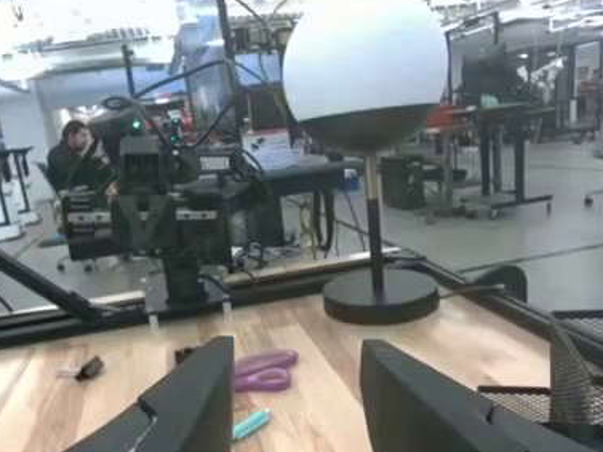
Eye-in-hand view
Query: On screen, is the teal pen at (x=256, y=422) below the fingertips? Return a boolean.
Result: true
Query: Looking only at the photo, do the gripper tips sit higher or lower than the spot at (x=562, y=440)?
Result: higher
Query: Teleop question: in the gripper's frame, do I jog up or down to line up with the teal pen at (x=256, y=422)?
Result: down
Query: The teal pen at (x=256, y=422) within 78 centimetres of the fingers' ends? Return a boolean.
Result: true
